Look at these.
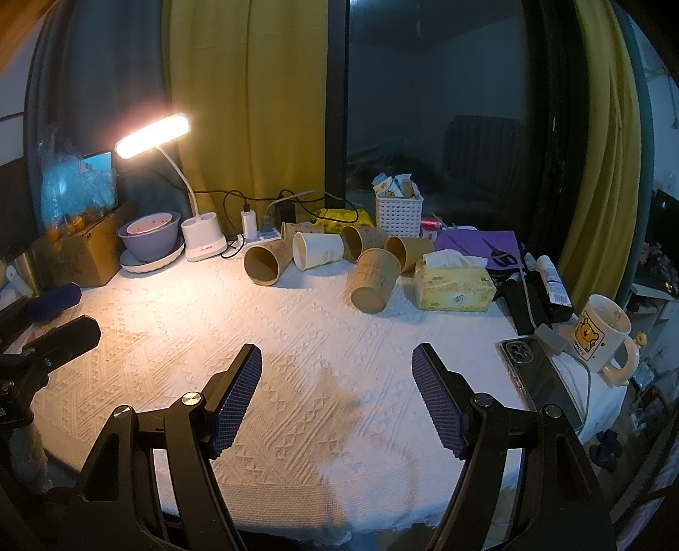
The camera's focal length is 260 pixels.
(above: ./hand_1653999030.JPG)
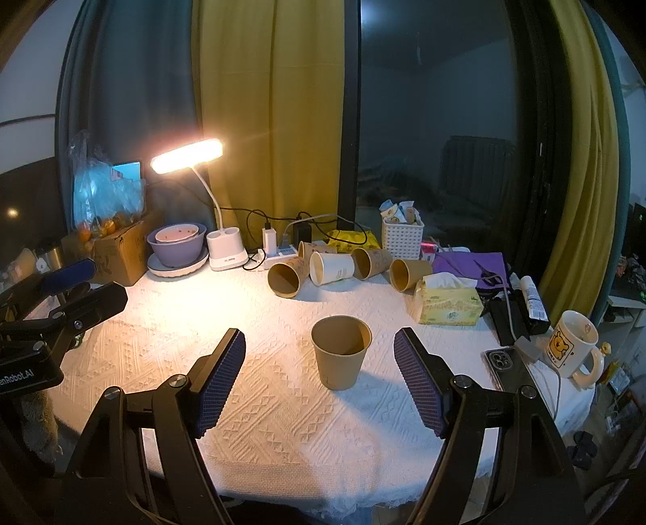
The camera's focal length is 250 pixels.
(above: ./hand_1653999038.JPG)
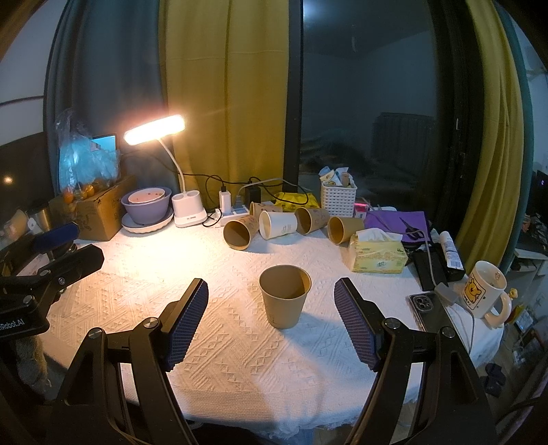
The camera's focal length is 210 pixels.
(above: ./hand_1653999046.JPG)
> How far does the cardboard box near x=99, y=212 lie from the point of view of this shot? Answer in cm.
42.1
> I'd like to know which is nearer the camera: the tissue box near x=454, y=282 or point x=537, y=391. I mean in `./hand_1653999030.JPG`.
point x=537, y=391
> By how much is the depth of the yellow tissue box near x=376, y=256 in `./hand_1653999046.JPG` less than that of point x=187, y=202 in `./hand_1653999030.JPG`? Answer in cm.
14.3
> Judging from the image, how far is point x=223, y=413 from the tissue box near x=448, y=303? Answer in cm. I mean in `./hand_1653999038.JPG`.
38.4
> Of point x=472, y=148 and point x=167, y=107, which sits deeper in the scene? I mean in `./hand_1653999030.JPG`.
point x=472, y=148
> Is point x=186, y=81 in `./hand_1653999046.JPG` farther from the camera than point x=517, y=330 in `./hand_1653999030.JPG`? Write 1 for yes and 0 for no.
1
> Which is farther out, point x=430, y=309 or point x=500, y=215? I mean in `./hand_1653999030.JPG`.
point x=500, y=215
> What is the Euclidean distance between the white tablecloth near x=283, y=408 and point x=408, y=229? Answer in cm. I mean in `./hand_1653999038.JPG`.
46.4
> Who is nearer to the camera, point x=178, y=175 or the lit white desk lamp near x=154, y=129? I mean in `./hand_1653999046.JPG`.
lit white desk lamp near x=154, y=129
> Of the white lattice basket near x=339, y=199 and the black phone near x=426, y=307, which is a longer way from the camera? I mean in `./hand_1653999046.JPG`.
white lattice basket
